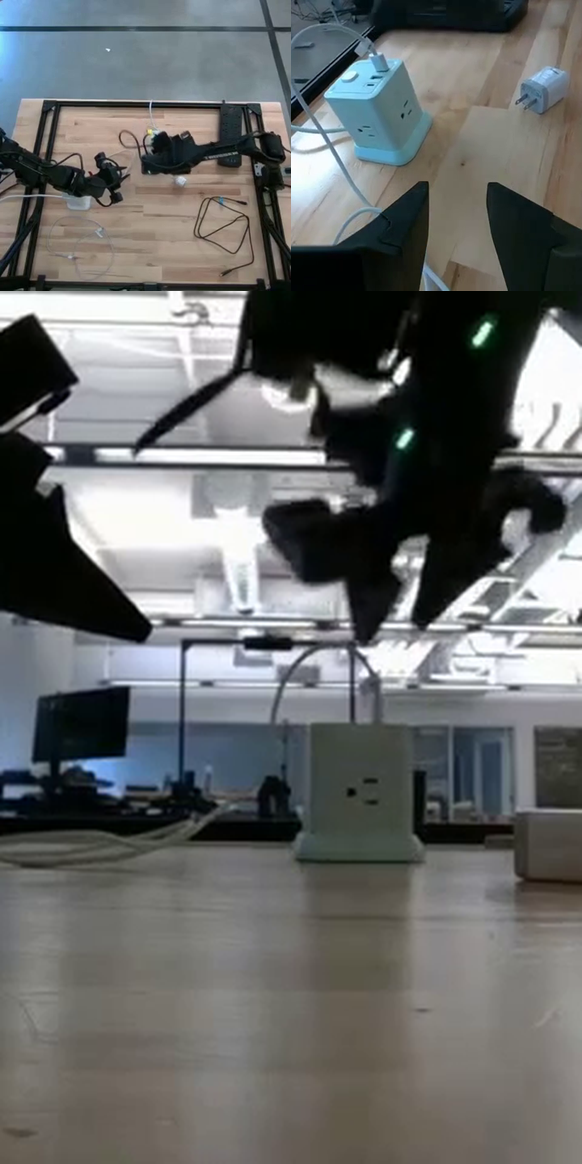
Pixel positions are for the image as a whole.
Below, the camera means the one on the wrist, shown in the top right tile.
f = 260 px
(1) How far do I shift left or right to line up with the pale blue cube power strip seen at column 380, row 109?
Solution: 2.4 inches to the left
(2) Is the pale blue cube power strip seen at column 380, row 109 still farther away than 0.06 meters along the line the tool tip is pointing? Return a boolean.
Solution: true
